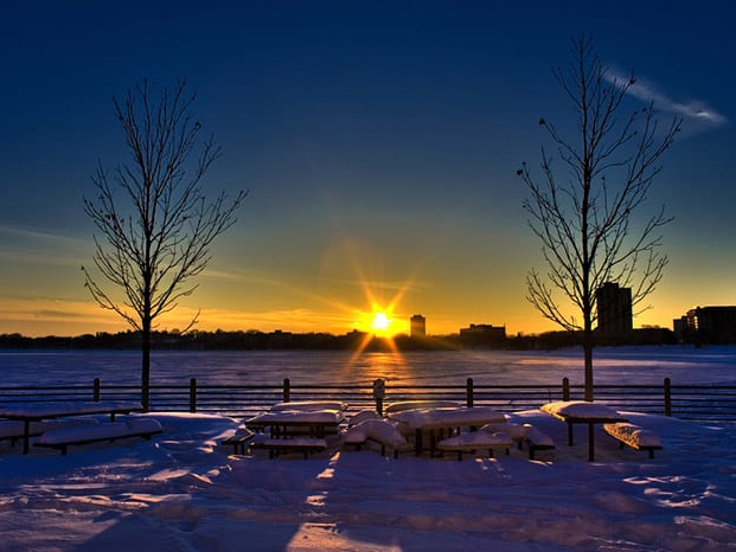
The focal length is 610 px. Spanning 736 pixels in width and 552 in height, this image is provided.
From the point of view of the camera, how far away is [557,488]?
27.8 feet

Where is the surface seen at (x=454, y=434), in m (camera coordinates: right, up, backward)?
(1.83, -3.36, -13.00)

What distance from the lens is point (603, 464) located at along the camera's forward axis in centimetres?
982

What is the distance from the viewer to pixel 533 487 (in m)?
8.60

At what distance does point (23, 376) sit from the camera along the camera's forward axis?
53222 mm

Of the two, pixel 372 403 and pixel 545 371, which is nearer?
pixel 372 403

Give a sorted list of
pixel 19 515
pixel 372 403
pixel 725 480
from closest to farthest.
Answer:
pixel 19 515
pixel 725 480
pixel 372 403

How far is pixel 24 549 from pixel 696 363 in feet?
281

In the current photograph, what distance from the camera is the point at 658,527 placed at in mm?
6711

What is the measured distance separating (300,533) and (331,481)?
2311mm

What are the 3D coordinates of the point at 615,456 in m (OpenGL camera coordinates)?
(4.41, -3.22, -10.91)

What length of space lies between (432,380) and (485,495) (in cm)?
4356

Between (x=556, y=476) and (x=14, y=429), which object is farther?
(x=14, y=429)

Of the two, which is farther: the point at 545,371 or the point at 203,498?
the point at 545,371

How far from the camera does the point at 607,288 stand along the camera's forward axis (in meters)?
17.1

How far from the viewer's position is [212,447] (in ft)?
38.4

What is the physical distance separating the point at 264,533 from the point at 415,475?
10.8ft

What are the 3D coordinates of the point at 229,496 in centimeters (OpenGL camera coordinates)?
(-183, -292, -808)

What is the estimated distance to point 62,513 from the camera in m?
7.26

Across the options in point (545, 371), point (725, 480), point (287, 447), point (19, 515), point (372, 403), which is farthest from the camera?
point (545, 371)

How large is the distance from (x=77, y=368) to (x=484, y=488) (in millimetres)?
69197

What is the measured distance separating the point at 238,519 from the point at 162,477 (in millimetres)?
2406

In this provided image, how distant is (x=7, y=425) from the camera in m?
11.7
